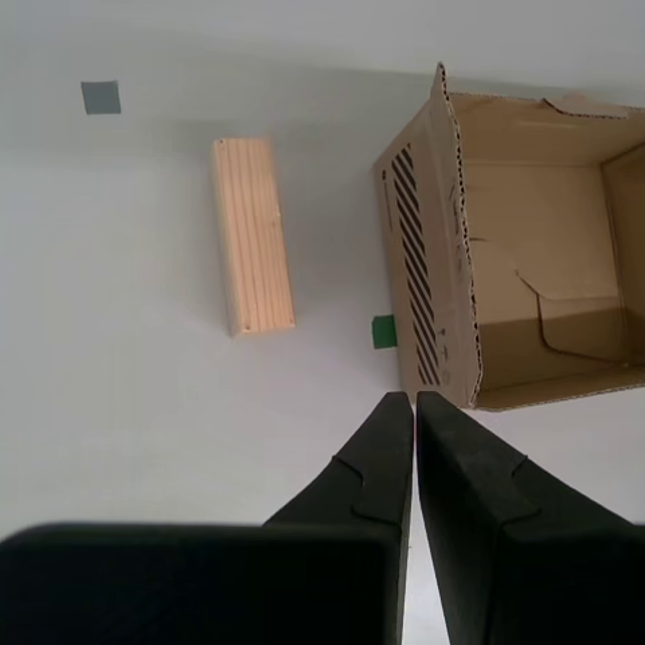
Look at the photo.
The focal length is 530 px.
required jaw opening for the wooden block near [246, 187] - 3.8 cm
length of the wooden block near [246, 187] - 12.5 cm
the wooden block near [246, 187] distance to camera - 33.6 cm
